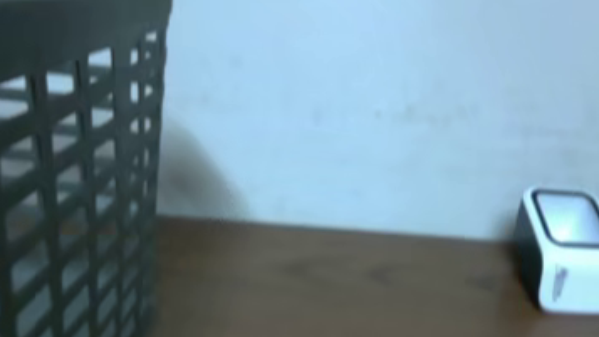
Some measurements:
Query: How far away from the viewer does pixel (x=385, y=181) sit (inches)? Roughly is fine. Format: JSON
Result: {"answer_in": 25}
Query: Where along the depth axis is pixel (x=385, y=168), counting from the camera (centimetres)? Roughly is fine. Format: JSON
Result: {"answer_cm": 62}
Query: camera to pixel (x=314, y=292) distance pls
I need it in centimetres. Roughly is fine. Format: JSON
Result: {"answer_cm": 52}
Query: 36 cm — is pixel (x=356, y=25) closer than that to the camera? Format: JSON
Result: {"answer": false}
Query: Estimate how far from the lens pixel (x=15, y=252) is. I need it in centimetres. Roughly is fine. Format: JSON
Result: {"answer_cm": 22}
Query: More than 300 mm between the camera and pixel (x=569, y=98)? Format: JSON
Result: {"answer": true}
